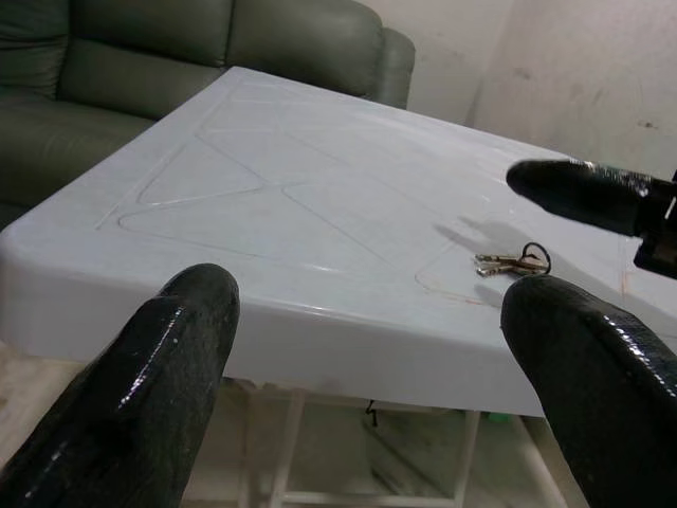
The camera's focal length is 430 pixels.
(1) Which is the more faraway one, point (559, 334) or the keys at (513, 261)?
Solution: the keys at (513, 261)
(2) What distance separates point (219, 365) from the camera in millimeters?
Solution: approx. 89 millimetres
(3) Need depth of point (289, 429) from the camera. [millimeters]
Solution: approx. 695 millimetres
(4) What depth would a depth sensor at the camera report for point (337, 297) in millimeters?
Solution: approx. 185 millimetres
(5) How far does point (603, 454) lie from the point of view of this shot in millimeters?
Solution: approx. 68 millimetres
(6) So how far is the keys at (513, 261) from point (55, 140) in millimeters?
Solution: approx. 1117 millimetres
